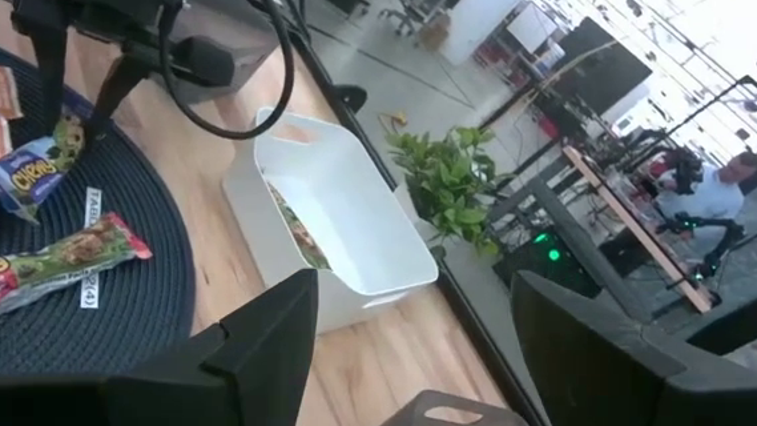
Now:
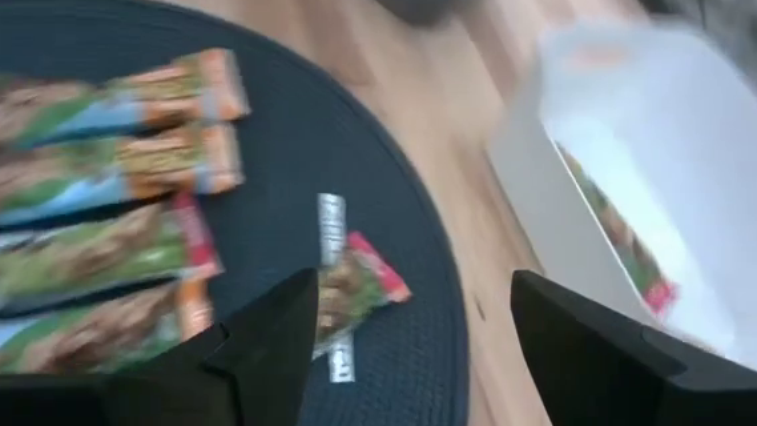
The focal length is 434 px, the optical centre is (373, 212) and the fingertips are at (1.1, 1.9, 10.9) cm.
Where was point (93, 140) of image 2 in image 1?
out of view
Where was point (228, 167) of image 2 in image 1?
[1, 147]
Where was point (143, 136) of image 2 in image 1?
out of view
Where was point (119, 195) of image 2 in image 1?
out of view
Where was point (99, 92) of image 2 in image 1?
out of view
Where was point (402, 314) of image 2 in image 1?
[144, 270]
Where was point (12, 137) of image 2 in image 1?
out of view
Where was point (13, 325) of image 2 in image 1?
out of view
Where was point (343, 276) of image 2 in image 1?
[99, 229]
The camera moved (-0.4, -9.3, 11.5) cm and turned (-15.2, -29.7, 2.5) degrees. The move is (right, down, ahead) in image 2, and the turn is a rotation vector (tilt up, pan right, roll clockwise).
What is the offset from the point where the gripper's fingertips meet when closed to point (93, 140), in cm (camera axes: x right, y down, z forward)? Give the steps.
Match in image 1: out of view, so can't triangulate
Depth ≈ 20.0 cm
Right of the camera ≈ -13.1 cm
Down from the camera ≈ -3.4 cm
Offset = (right, down, depth) - fingertips = (-13.1, -3.4, 20.0) - (1.1, 1.9, 10.9) = (-14.2, -5.3, 9.1) cm
Between the fingers? no
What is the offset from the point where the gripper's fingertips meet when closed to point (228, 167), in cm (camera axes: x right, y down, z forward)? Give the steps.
Match in image 1: (1, 147)
Lens distortion: small
Without the rotation = (1, 147) rotated by (15.2, 29.7, -2.5) degrees = (275, 60)
Parallax in y = 60 - 167 = -107 px
Pixels from centre = 60 - 212 = -152 px
Depth = (focal length · move down - pixels from centre · move ahead) / parallax = (434 · (-9.3) - (-152) · 11.5) / (-107) = (-4036.2 - (-1748)) / (-107) = -2288.2 / (-107) = 21.4 cm
Right of the camera = (x - centre x) · depth / focal length = (228 - 373) · 21.4 / 434 = -7.1 cm
Down from the camera = (y - centre y) · depth / focal length = (167 - 212) · 21.4 / 434 = -2.2 cm
Offset = (right, down, depth) - fingertips = (-7.1, -2.2, 21.4) - (1.1, 1.9, 10.9) = (-8.2, -4.1, 10.5) cm
Between the fingers? no
